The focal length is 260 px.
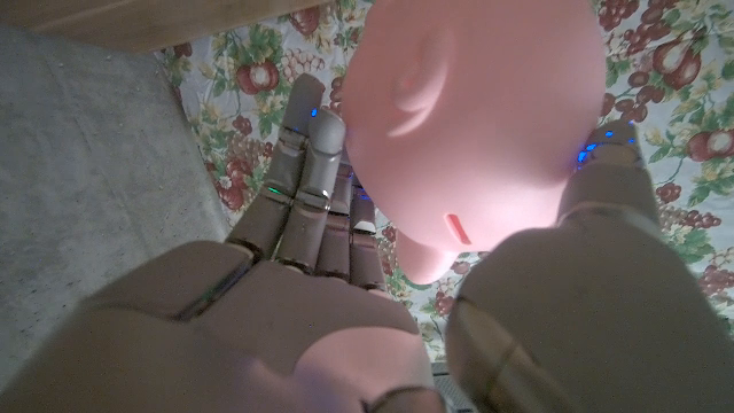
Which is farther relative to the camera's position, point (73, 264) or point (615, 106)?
point (615, 106)

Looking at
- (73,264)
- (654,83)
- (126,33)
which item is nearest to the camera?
(73,264)

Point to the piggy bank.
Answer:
[476,119]

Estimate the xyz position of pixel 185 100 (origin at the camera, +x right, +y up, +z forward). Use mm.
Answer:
(-419, 239, 577)

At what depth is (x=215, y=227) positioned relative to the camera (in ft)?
2.169

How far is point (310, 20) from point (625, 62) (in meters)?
0.595

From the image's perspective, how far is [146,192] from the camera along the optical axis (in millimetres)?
504

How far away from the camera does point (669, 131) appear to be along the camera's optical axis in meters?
0.499

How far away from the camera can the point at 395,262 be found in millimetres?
662

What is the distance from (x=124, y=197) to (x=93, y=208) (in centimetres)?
5.2

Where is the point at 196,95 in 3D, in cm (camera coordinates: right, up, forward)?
(-38.8, 24.5, 56.9)

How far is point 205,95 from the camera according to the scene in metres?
0.567

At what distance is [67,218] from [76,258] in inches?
2.22

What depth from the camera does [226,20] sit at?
17.95 inches

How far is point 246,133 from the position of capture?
1.924ft

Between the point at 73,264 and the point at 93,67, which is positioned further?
the point at 93,67

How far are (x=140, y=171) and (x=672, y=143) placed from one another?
1.043 meters

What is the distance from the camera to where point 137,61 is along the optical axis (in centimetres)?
52.1
